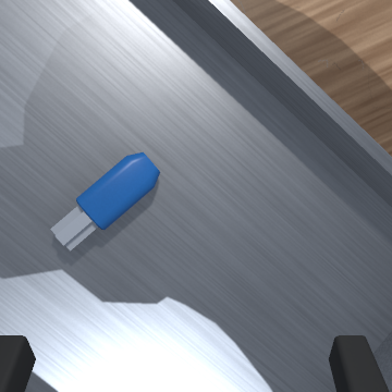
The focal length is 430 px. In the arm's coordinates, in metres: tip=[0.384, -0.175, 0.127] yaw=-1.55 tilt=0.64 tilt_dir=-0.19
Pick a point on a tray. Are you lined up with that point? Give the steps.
Tray: pixel (181, 270)
Spot straight below the gripper: (169, 305)
Gap right in the picture ≈ 0.005 m
Gap up in the picture ≈ 0.015 m
Picture right, in the arm's axes = (cos(yaw), sin(yaw)) = (cos(-1.55), sin(-1.55)) = (0.021, -1.000)
Picture up, in the arm's axes = (-sin(yaw), cos(yaw)) = (1.000, 0.021)
Move = gap right × picture right + gap up × picture up = 0.005 × (0.021, -1.000) + 0.015 × (1.000, 0.021) = (0.015, -0.005) m
Target = tip + move = (0.384, -0.175) + (0.015, -0.005) = (0.399, -0.180) m
Length of the move = √(0.015² + (-0.005)²) = 0.016 m
Lined up (within 0.02 m)? 0.016 < 0.02, so yes
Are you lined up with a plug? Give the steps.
Plug: pixel (108, 199)
Spot straight below the gripper: (169, 305)
Gap right in the picture ≈ -0.024 m
Gap up in the picture ≈ 0.047 m
Picture right, in the arm's axes = (cos(yaw), sin(yaw)) = (cos(-1.55), sin(-1.55)) = (0.021, -1.000)
Picture up, in the arm's axes = (-sin(yaw), cos(yaw)) = (1.000, 0.021)
Move = gap right × picture right + gap up × picture up = -0.024 × (0.021, -1.000) + 0.047 × (1.000, 0.021) = (0.046, 0.025) m
Target = tip + move = (0.384, -0.175) + (0.046, 0.025) = (0.430, -0.150) m
Length of the move = √(0.046² + 0.025²) = 0.052 m
Lined up (within 0.02 m)? 0.052 ≥ 0.02, so no
